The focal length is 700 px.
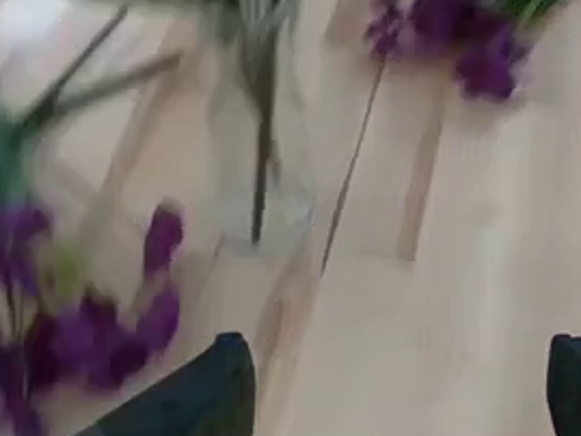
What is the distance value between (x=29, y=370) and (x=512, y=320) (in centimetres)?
22.5

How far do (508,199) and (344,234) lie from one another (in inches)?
3.69

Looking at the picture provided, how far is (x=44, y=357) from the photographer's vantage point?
1.045 ft

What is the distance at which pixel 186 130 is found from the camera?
0.42 meters

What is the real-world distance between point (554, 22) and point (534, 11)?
17mm

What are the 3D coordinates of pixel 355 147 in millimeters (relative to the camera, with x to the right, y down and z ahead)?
(38, -40, 405)

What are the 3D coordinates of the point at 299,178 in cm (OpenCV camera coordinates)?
(0.6, -2.2, 39.1)

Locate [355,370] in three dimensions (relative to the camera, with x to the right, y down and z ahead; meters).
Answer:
(0.031, 0.071, 0.323)

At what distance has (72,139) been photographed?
1.360ft

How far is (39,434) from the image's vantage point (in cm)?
30.5

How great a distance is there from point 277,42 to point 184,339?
0.483 feet

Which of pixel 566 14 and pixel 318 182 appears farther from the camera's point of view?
pixel 566 14

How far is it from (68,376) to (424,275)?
17.7cm

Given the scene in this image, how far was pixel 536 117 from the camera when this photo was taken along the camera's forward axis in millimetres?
415

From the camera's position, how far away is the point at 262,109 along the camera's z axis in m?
0.30

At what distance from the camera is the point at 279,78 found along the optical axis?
0.30m

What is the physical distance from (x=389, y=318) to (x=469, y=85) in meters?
0.17

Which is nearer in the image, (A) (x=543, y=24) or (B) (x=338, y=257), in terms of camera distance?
(B) (x=338, y=257)

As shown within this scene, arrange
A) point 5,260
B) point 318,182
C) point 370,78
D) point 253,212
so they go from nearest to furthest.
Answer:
point 5,260, point 253,212, point 318,182, point 370,78

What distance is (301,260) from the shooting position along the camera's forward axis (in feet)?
1.18

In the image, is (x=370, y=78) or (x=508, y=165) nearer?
(x=508, y=165)

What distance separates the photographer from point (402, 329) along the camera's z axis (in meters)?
0.33

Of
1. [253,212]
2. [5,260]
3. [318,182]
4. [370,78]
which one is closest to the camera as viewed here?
[5,260]
